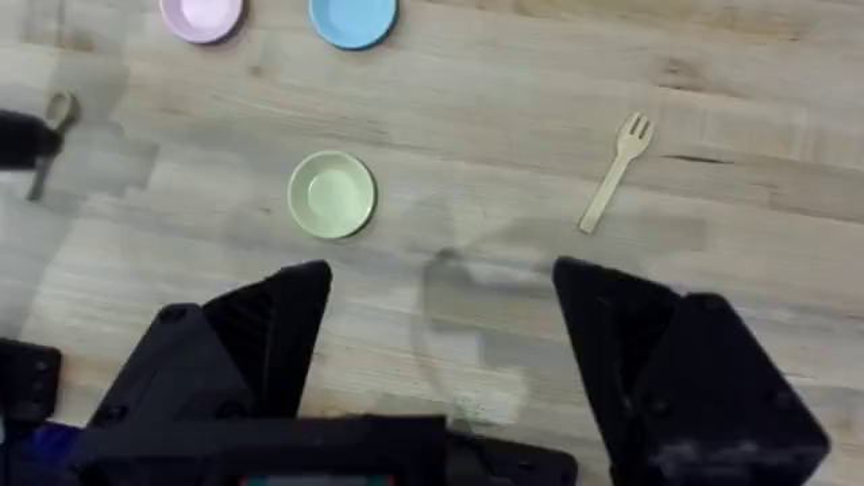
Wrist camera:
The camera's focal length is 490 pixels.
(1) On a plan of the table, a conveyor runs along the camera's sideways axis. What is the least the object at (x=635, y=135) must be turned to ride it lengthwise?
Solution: 62 degrees.
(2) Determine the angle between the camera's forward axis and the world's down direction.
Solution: 5 degrees.
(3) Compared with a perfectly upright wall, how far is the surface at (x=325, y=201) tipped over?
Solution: 88 degrees.
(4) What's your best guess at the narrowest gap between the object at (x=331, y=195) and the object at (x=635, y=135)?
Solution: 18.0 cm.
